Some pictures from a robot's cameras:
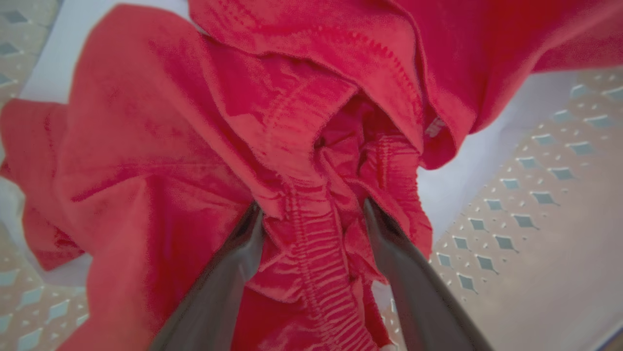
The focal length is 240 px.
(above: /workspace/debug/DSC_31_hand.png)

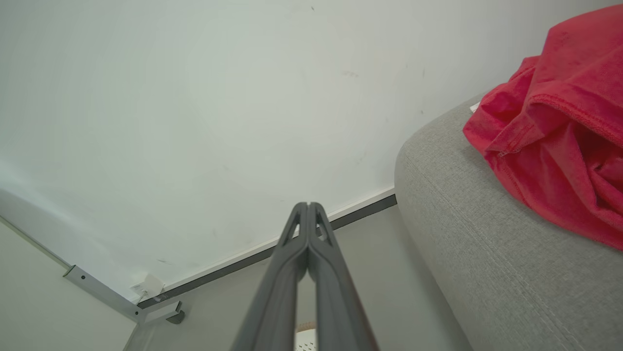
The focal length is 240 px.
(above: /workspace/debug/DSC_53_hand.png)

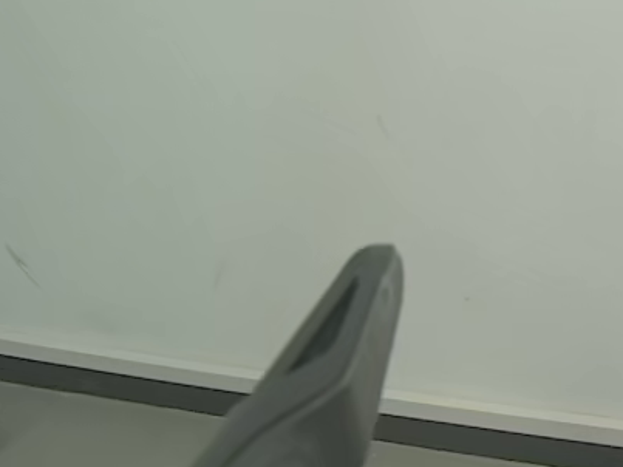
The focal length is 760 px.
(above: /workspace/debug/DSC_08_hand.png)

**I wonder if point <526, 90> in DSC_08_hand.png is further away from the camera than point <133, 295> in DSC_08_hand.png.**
No

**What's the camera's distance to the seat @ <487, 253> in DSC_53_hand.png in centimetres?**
22.0

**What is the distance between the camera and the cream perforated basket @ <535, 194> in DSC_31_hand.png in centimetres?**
10.0

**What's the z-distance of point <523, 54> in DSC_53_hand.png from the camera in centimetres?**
54.5

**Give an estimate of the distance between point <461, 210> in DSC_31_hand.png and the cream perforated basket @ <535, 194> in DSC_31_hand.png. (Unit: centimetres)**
3.5

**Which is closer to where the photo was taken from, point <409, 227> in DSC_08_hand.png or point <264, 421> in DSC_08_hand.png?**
point <264, 421> in DSC_08_hand.png

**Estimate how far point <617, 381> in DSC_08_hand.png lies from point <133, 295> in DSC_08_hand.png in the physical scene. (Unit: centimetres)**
55.5

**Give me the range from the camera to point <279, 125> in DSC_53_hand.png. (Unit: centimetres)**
63.9

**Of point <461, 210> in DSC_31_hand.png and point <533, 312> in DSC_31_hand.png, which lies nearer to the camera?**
point <533, 312> in DSC_31_hand.png

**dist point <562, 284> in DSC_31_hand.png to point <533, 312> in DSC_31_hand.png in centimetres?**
1.5

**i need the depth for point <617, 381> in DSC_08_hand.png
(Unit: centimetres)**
71.0

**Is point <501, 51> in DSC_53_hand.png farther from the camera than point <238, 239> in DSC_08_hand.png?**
No

